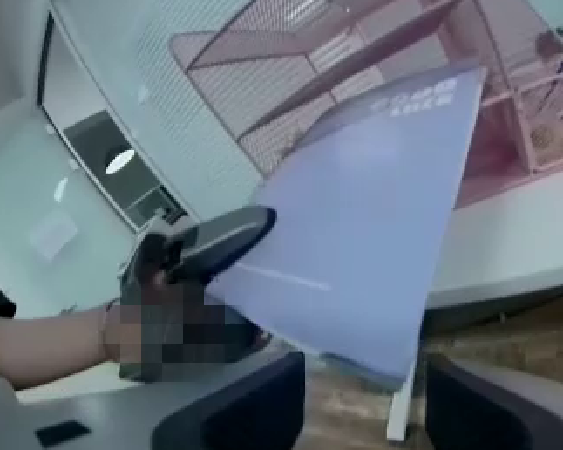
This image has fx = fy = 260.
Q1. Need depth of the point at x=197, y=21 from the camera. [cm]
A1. 78.0 cm.

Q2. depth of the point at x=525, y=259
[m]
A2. 0.121 m.

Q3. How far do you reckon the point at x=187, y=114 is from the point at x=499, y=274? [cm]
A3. 114.5 cm.

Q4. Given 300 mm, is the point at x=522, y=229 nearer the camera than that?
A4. Yep.

